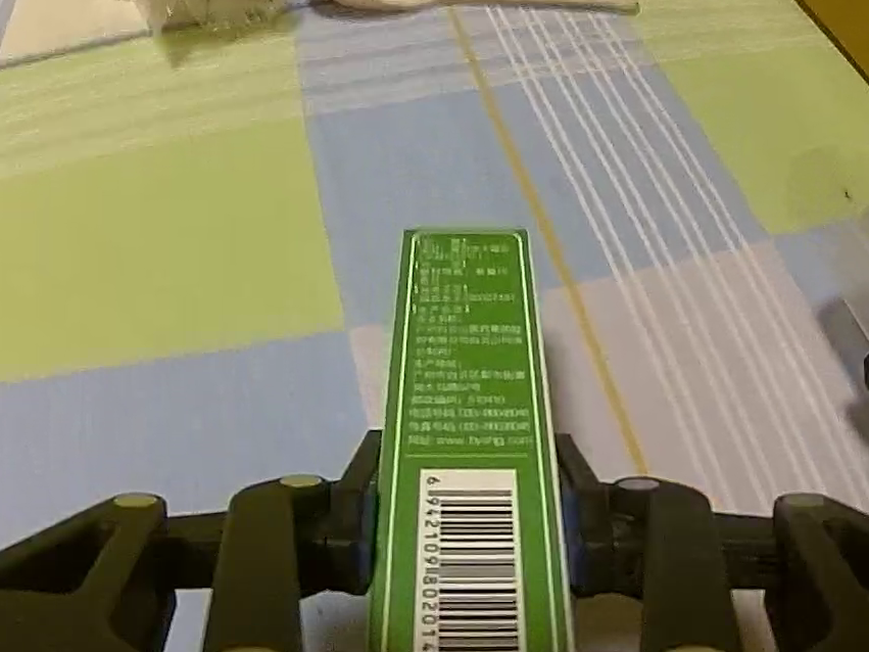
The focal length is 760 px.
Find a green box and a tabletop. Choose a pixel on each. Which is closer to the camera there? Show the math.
Green box: at (473, 430), depth ≈ 12.3 cm
Tabletop: at (124, 246), depth ≈ 24.5 cm
Compare the depths: 12.3 < 24.5
Closer: green box
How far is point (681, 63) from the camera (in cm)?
30.9
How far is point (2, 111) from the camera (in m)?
0.284
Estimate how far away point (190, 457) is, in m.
0.203
